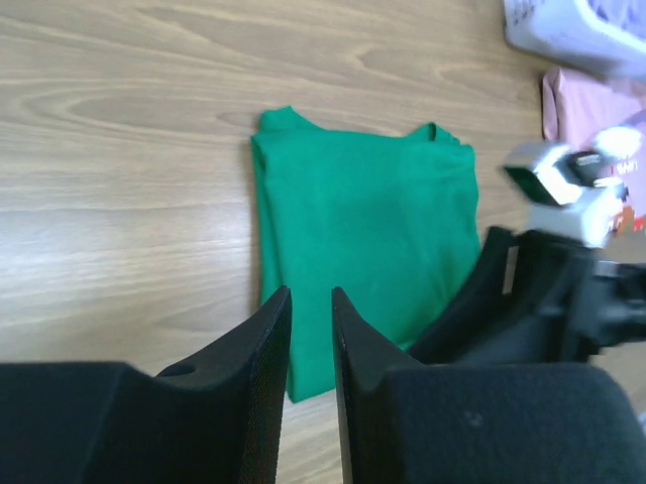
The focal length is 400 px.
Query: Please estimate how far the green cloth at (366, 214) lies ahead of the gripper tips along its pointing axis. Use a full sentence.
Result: The along-axis distance from the fingertips to the green cloth works out to 0.150 m.
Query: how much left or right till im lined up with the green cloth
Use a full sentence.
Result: Seen from the wrist camera, the green cloth is offset from the fingertips by 0.041 m to the right.
